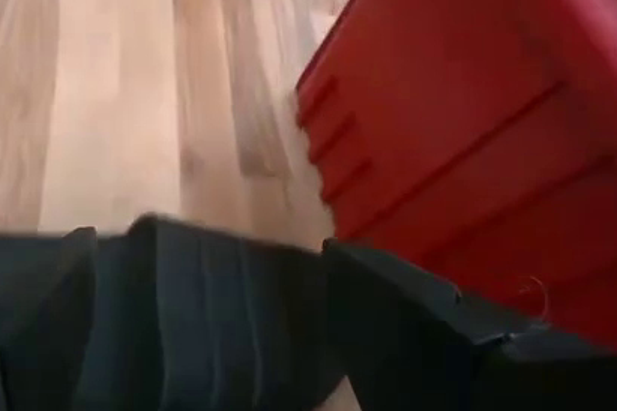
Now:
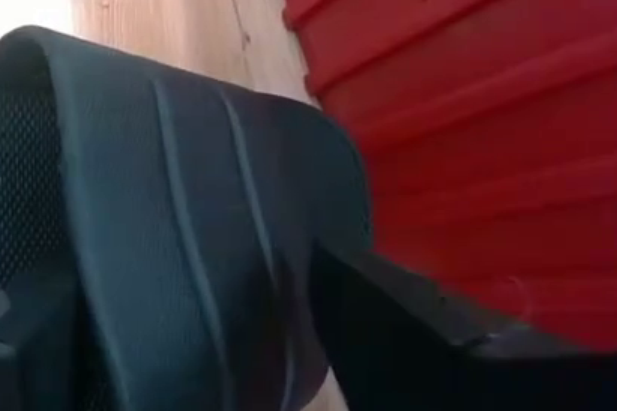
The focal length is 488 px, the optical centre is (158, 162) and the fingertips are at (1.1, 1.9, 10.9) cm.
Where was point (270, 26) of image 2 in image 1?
[310, 200]
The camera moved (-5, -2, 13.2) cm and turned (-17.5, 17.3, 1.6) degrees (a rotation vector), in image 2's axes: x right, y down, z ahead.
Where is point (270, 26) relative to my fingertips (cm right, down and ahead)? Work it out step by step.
Match in image 1: (310, 200)
Lens distortion: small
With the camera's turn undone = (310, 200) rotated by (17.5, -17.3, -1.6) degrees = (158, 47)
Shift in x = 158 − 270 = -112 px
Pixels from centre = 158 − 158 = 0 px
Depth = (focal length × move right − pixels from centre × move ahead) / shift = (488 × (-5) − 0 × 13.2) / (-112) = (-2440 − 0) / (-112) = -2440 / (-112) = 21.8 cm
Right of the camera = (x − centre x) × depth / focal length = (270 − 158) × 21.8 / 488 = 5.0 cm
Down from the camera = (y − centre y) × depth / focal length = (26 − 162) × 21.8 / 488 = -6.1 cm
Offset = (right, down, depth) − fingertips = (5.0, -6.1, 21.8) − (1.1, 1.9, 10.9) = (3.9, -8.0, 10.9) cm
Between the fingers? no
